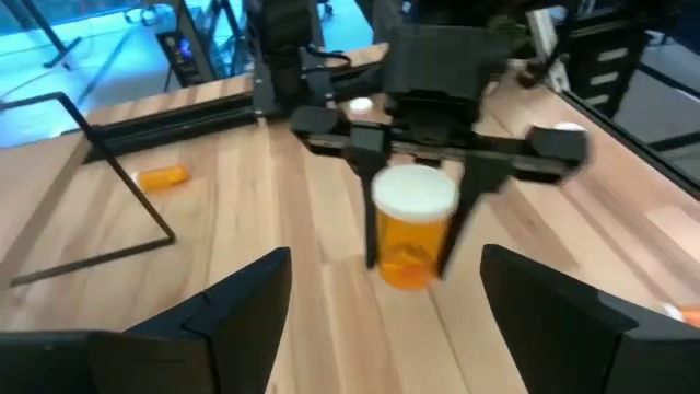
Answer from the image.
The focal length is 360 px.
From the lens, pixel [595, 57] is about 0.589 meters away.
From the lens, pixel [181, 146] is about 0.535 meters away.
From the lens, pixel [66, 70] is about 3.220 meters away.
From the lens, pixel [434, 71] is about 0.177 meters away.
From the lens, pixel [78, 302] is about 0.352 meters away.
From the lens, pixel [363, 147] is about 0.220 meters away.
